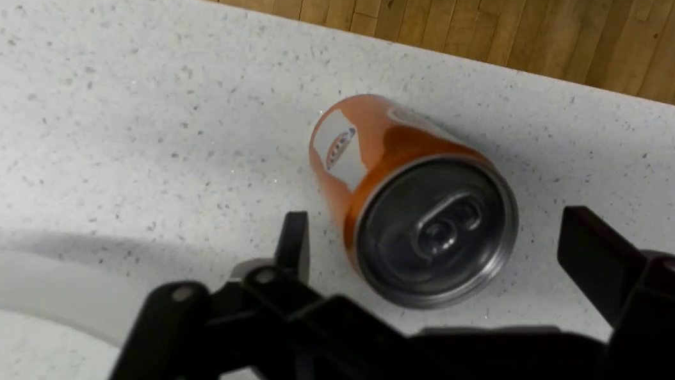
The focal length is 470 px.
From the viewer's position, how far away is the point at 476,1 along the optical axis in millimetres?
1094

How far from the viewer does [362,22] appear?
1.073m

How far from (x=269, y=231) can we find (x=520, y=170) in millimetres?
142

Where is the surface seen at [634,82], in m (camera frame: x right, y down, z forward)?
(0.784, -0.283, 1.222)

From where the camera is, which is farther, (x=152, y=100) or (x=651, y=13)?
(x=651, y=13)

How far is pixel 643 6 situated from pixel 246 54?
129.6 centimetres

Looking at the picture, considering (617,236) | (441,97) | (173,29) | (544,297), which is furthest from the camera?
(544,297)

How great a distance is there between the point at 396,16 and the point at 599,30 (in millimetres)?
526

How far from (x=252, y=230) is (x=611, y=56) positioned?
125.9cm

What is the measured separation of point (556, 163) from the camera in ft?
0.860

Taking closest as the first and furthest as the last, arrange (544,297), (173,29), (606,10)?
(173,29) → (544,297) → (606,10)

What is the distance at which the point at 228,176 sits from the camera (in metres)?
0.234

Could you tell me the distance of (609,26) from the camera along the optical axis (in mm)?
1159

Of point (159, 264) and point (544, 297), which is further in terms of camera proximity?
point (544, 297)

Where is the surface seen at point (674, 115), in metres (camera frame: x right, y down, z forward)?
(0.192, -0.043, 0.263)

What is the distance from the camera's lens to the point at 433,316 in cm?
28.7

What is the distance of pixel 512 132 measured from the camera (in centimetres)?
25.1

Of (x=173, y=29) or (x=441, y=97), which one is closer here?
(x=173, y=29)

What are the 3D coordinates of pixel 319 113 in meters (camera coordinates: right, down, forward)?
(-0.009, -0.038, 0.231)

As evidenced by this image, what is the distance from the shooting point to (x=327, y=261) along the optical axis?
26.0cm

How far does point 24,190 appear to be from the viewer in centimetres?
22.0

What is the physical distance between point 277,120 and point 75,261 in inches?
4.79

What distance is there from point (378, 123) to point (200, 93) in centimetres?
9.1
